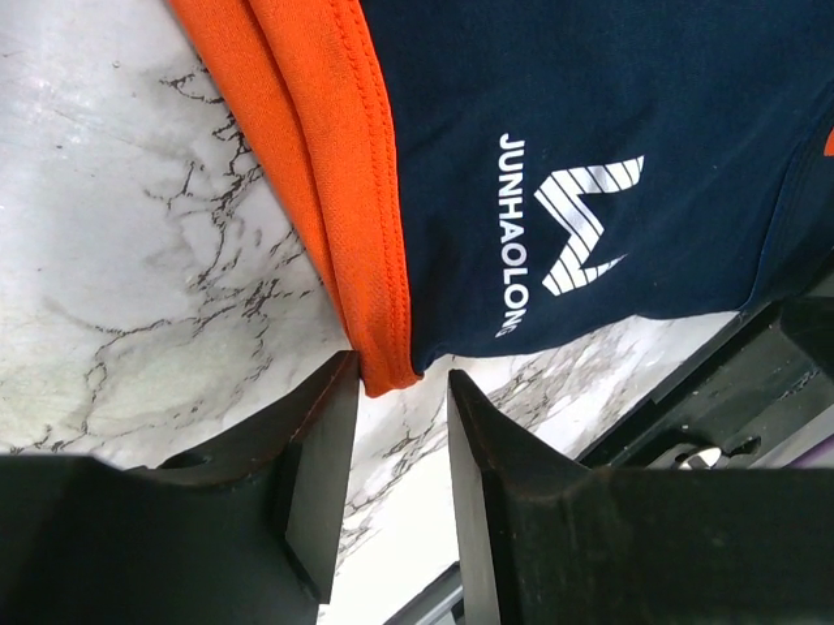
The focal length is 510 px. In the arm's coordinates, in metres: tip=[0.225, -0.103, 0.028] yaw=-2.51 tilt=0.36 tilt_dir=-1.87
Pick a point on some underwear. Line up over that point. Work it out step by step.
Underwear: pixel (504, 176)
Spot straight below the gripper: (396, 378)
Error right in the picture ~ 0.035 m
Error up in the picture ~ 0.054 m
Picture right, in the arm's axes = (cos(yaw), sin(yaw)) = (cos(-2.51), sin(-2.51)) = (-0.807, -0.590)
Picture up, in the arm's axes = (-sin(yaw), cos(yaw)) = (0.590, -0.807)
Move = error right * picture right + error up * picture up = 0.035 * (-0.807, -0.590) + 0.054 * (0.590, -0.807) = (0.004, -0.064) m
Target = tip + move = (0.225, -0.103) + (0.004, -0.064) = (0.229, -0.167) m
Length of the move = sqrt(0.004**2 + (-0.064)**2) = 0.064 m
Already lined up (within 0.02 m)? 0.064 >= 0.02, so no
